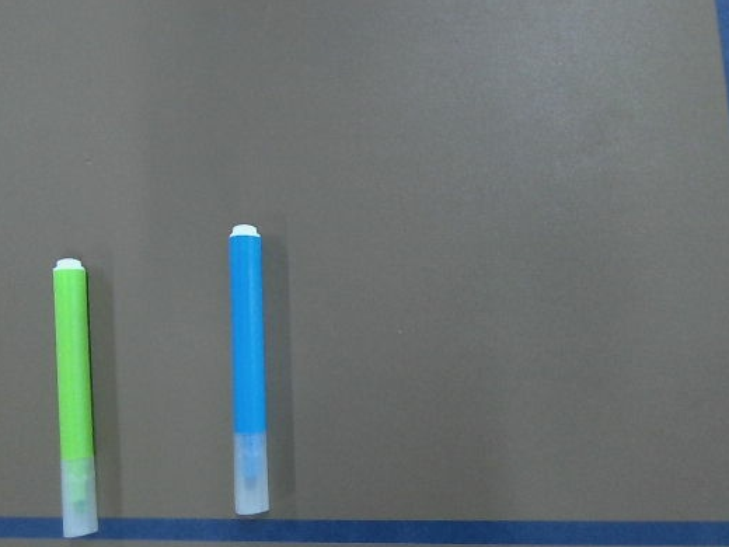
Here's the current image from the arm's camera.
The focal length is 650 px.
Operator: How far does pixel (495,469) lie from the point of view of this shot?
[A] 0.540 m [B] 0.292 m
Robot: [B]
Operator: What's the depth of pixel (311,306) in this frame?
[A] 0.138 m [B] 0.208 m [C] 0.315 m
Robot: [C]
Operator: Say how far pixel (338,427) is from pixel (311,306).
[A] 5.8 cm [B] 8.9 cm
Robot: [A]
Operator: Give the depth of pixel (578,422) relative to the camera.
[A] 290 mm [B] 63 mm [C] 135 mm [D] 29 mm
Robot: [A]
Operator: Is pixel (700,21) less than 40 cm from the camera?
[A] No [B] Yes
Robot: [B]
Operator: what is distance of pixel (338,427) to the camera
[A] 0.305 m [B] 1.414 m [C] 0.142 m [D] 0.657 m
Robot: [A]
